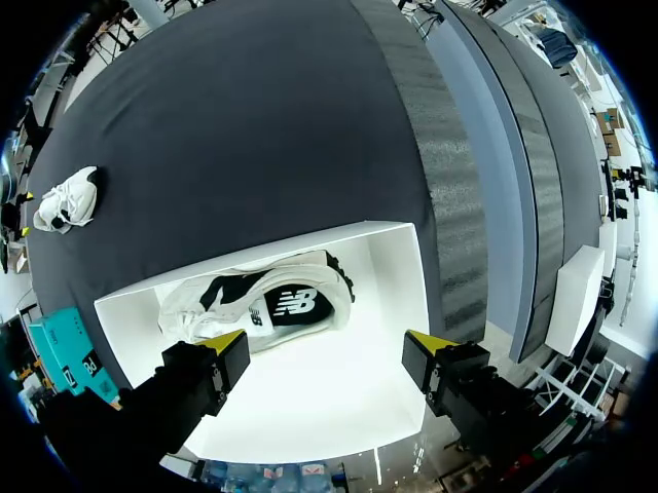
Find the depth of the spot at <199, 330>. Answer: That's 8.7 in.
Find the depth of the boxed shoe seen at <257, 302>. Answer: That's 9.0 in.
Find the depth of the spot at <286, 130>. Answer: That's 10.8 in.
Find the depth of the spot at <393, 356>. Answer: That's 12.2 in.
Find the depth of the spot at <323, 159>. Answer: That's 11.3 in.
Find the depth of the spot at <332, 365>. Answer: That's 12.9 in.
